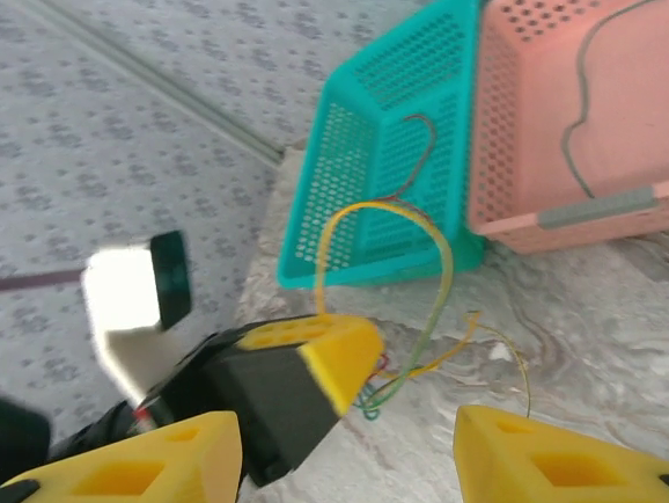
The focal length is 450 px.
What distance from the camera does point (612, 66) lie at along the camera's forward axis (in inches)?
17.58

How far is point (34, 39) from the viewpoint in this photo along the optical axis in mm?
726

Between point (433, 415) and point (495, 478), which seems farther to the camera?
point (433, 415)

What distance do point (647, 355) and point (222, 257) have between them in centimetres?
72.9

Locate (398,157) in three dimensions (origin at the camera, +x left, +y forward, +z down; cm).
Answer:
(-9.2, 64.7, -13.5)

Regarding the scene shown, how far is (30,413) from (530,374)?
1.194 ft

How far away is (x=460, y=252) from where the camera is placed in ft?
1.417

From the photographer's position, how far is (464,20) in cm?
53.9

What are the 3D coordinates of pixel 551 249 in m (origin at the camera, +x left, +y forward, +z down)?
(-0.203, 0.418, -0.002)

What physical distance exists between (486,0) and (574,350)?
0.440 m

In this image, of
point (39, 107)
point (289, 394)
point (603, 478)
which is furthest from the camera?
point (39, 107)

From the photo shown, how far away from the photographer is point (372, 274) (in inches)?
17.27

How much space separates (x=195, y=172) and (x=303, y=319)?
0.722m

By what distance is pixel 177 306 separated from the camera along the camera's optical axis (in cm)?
20.8

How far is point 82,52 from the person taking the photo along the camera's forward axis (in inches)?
30.36

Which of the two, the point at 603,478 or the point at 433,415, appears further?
the point at 433,415

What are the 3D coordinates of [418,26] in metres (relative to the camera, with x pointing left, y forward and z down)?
(-0.106, 0.570, -0.285)

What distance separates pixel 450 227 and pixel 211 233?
0.605m

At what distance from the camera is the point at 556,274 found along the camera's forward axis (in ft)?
1.347

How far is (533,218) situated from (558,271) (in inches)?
3.38

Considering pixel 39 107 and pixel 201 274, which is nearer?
pixel 39 107

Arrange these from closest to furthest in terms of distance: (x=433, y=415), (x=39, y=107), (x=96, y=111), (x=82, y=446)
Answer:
(x=82, y=446) < (x=433, y=415) < (x=39, y=107) < (x=96, y=111)

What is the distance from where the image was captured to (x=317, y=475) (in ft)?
1.725
